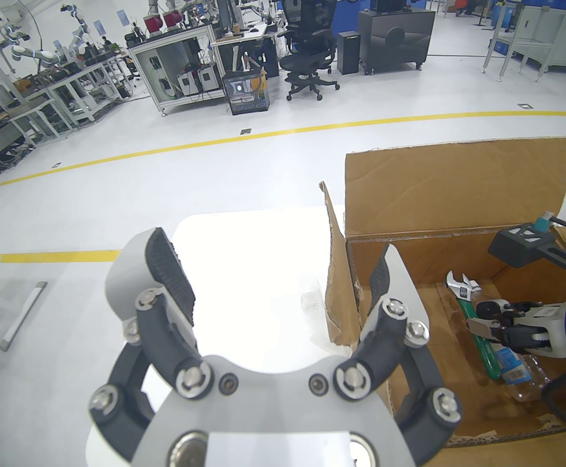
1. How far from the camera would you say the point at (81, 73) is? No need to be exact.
Around 307 cm.
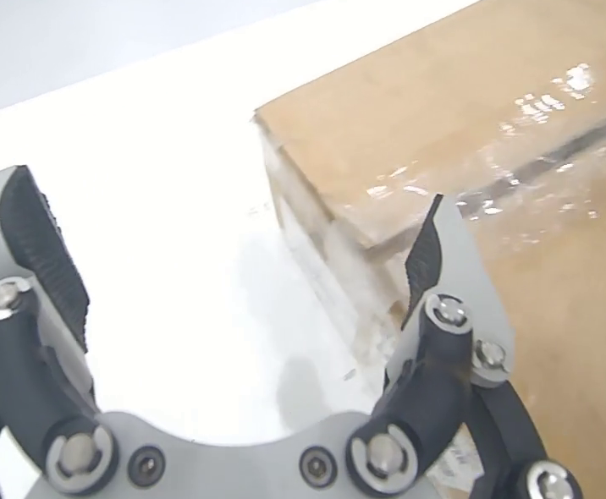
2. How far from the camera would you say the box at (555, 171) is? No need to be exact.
Around 21 cm.
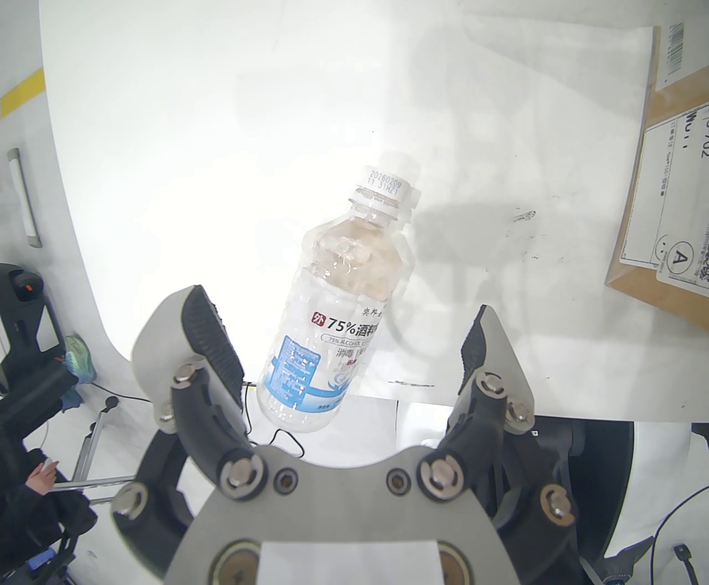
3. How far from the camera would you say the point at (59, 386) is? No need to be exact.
Around 132 cm.
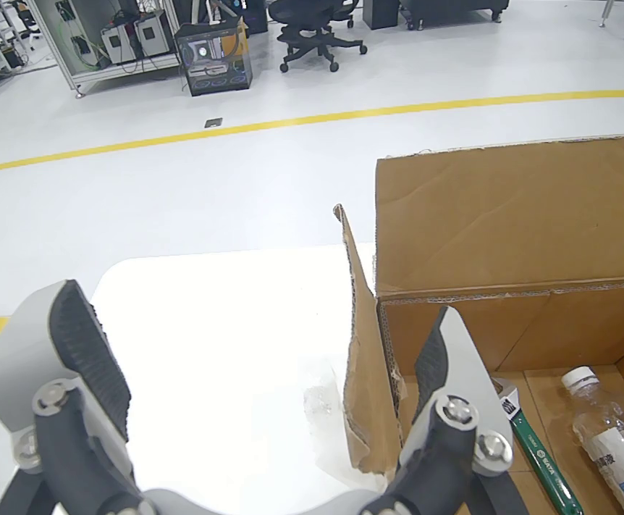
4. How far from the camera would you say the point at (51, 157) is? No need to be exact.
Around 219 cm.
